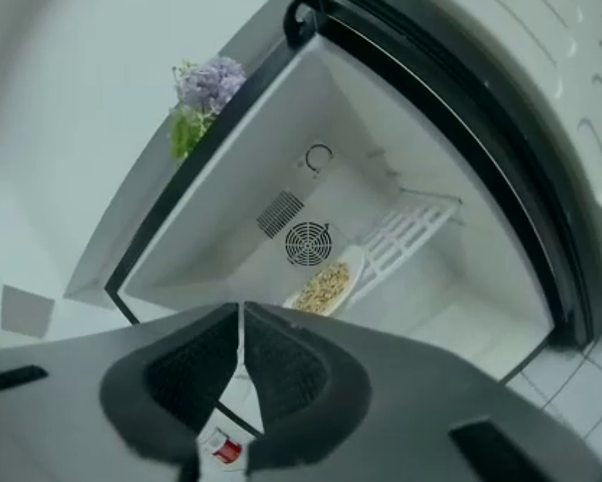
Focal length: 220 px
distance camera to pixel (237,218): 15.2in
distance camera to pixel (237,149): 7.0in
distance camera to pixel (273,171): 13.5in
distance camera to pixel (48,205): 16.1in
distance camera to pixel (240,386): 11.3in
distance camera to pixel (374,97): 6.2in
